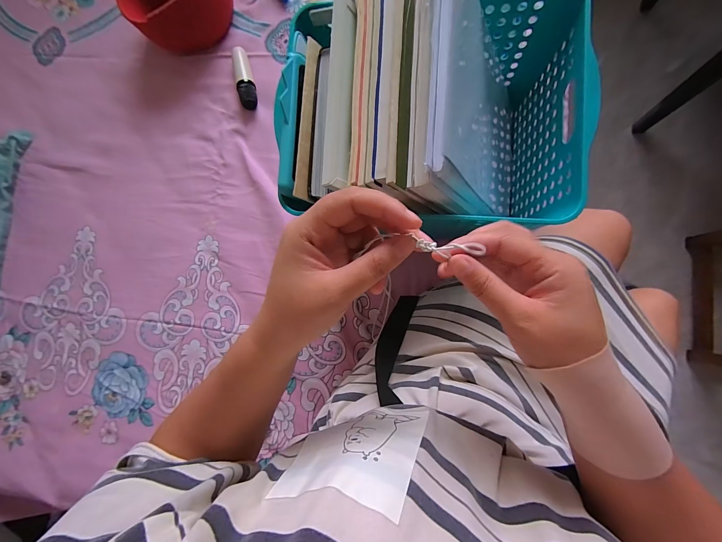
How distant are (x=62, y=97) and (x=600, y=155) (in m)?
1.529

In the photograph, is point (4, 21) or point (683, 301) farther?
point (683, 301)

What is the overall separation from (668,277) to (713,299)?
0.110 m

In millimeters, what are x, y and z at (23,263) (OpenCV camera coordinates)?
(-746, -16, 678)

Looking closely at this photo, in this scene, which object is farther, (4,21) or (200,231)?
(4,21)

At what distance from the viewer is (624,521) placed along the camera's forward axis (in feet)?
0.722

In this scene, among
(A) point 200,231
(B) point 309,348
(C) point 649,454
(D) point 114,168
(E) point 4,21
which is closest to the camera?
(C) point 649,454

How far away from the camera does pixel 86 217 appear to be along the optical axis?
0.668 meters

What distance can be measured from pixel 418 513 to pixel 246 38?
0.823 meters

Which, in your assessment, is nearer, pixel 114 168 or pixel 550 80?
pixel 550 80

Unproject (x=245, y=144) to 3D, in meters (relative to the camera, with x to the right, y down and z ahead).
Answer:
(-0.232, -0.254, 0.615)

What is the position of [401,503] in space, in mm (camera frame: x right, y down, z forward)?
(25, 142, 187)

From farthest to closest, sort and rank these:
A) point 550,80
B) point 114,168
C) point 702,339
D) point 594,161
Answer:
point 594,161
point 702,339
point 114,168
point 550,80

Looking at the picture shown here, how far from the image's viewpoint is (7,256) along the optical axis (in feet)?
2.227

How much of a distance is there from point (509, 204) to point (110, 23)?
3.122ft

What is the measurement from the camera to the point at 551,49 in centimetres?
38.8

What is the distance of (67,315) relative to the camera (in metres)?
0.647

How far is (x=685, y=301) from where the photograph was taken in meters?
0.906

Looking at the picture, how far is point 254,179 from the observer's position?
1.961 ft

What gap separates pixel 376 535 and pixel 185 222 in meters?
0.623

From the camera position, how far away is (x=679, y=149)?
3.162ft

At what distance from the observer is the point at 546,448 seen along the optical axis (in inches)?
11.92

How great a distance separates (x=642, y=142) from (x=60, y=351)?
66.53 inches
